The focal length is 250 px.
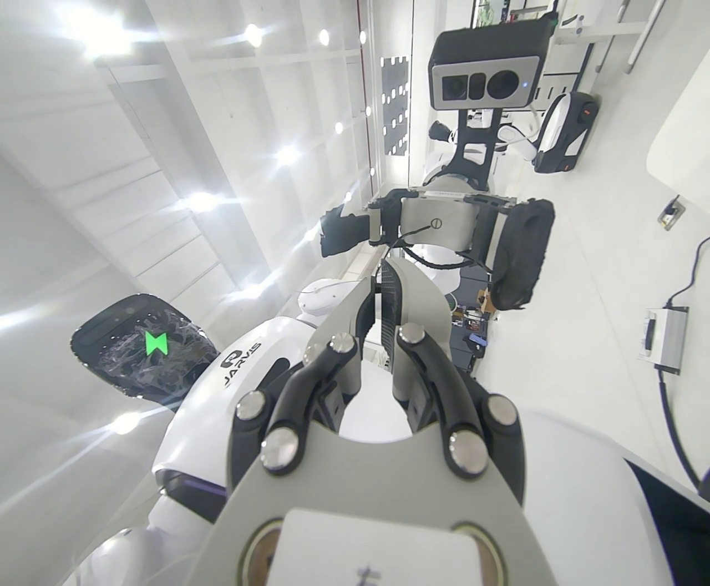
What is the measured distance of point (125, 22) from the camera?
3017 mm

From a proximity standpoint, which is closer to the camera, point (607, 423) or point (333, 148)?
point (607, 423)

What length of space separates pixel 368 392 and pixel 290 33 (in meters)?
6.807

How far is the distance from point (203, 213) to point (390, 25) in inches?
258.27

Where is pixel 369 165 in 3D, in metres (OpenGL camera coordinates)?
(-0.216, 3.499, -7.894)

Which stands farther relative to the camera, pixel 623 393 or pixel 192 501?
pixel 623 393

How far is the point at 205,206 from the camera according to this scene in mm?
4155

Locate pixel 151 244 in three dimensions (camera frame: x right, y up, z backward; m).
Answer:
(-3.322, 0.441, -3.650)

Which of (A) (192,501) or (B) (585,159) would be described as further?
(B) (585,159)

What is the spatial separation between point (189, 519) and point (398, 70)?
8.688m

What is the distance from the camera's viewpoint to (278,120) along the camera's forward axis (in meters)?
4.884

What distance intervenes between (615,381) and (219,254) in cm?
531.8

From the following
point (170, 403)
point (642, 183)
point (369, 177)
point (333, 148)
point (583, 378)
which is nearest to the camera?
point (170, 403)

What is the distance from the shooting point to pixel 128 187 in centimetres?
332.8

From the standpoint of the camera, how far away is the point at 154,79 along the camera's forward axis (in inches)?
132.15

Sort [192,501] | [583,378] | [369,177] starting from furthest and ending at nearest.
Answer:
[369,177] → [583,378] → [192,501]

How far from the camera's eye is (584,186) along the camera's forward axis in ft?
7.253

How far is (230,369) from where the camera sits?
0.370 meters

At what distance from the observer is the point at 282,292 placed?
5.788 metres

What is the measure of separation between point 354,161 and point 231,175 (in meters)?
3.777

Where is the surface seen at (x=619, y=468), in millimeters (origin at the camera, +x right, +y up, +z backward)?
(281, -224, -284)

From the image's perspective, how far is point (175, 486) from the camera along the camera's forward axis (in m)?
0.313

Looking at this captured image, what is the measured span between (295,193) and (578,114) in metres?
4.992
